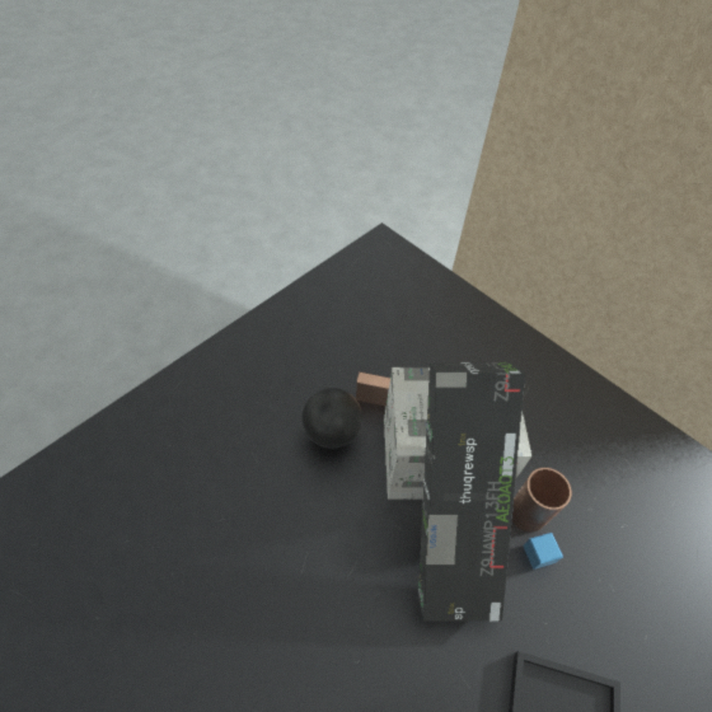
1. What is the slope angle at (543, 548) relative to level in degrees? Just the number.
1
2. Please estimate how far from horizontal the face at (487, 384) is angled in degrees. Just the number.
49
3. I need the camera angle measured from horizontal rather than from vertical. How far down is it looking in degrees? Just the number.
55
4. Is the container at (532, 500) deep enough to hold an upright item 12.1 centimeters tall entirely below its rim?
No
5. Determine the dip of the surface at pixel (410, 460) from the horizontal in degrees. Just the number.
88
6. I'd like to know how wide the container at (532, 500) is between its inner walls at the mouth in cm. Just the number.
3.9
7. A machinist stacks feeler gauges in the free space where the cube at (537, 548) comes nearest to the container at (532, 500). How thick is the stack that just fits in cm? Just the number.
0.9
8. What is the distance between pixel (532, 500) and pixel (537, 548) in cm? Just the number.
5.6
